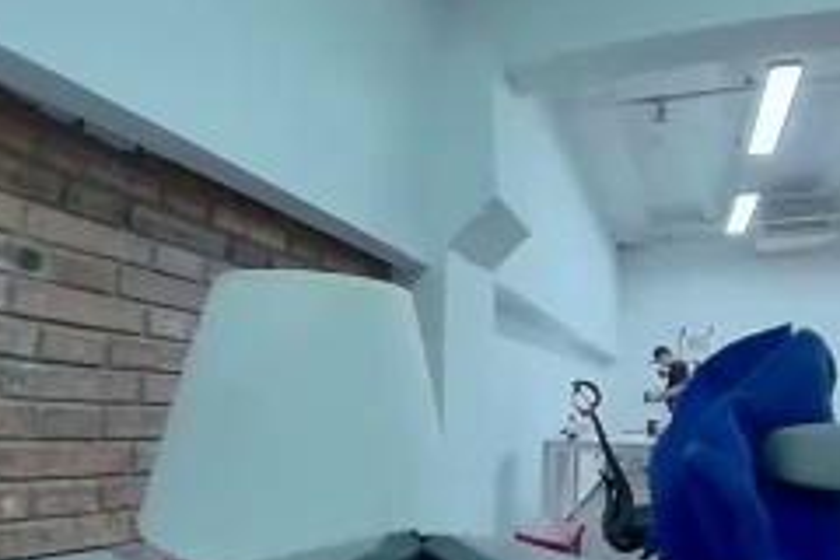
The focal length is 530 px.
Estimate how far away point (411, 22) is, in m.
1.68
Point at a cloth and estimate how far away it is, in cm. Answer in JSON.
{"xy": [743, 467], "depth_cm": 19.1}
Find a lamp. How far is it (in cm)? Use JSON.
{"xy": [288, 425], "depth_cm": 28.1}
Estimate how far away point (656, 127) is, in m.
4.02
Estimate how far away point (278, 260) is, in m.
1.22
